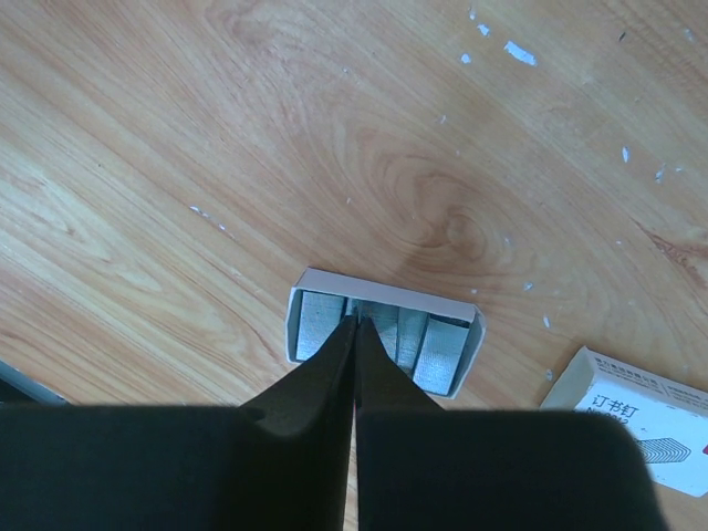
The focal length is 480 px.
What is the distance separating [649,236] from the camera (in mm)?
128

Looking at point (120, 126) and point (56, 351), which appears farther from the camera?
point (56, 351)

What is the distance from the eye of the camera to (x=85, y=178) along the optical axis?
156mm

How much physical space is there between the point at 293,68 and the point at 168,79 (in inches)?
1.45

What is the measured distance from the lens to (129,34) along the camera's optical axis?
132mm

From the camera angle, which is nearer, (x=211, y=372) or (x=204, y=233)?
(x=204, y=233)

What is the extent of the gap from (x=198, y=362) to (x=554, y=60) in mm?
155

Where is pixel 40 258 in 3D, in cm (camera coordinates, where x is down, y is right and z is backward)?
(-0.3, -11.2, -17.5)

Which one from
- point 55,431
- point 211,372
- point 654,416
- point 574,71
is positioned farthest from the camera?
point 211,372

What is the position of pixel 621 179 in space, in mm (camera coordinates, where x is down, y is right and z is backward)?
(-23, 72, -123)

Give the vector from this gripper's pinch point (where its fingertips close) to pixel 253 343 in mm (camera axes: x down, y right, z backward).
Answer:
(9, -37, -24)

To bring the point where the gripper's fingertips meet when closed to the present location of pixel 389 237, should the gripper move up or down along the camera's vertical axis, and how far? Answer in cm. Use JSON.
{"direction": "up", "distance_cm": 2.7}

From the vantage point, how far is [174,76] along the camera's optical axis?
13.5cm

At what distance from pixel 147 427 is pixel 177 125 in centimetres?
12.6

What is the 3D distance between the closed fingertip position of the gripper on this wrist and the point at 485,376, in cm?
4.9

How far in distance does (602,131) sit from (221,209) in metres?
0.11

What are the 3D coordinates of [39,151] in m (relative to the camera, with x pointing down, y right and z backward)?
(-0.036, -0.100, -0.154)

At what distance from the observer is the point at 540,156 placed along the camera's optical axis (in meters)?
0.12

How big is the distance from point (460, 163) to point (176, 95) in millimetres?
83

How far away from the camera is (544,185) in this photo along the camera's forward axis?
12.8 cm

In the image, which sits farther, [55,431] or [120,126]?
[120,126]

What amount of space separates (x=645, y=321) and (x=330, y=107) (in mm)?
113

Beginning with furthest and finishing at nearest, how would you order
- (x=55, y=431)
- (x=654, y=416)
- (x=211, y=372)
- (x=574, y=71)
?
(x=211, y=372) → (x=654, y=416) → (x=574, y=71) → (x=55, y=431)

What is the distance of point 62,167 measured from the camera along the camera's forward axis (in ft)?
0.51

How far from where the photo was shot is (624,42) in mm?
109

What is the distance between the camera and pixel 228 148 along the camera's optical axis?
14.1cm

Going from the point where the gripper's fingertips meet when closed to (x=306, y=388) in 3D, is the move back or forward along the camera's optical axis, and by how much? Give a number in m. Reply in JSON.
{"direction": "back", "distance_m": 0.061}
